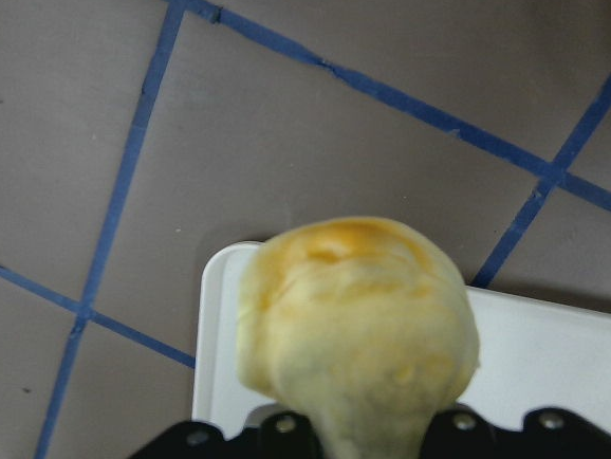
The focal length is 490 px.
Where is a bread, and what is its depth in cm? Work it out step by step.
Position in the image: (357, 331)
Opposite edges: (237, 337), (477, 337)
Apparent size = 477 - 237 = 240 px
Physical size ≈ 6.8 cm
Distance = focal length * physical size / apparent size = 490 * 6.8 / 240 = 13.9 cm
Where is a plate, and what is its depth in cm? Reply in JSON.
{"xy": [574, 359], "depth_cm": 31.0}
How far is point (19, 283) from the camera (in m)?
0.364
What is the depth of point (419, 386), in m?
0.123
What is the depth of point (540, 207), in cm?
28.7
